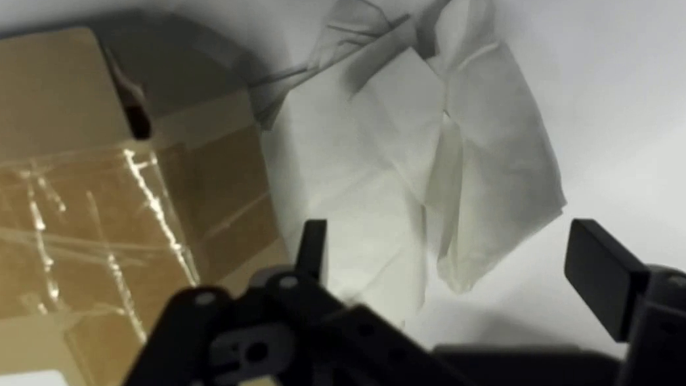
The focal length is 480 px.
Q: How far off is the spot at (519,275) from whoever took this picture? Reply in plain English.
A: The spot at (519,275) has a depth from the camera of 237 millimeters.
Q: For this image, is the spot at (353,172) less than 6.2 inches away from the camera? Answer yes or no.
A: No.
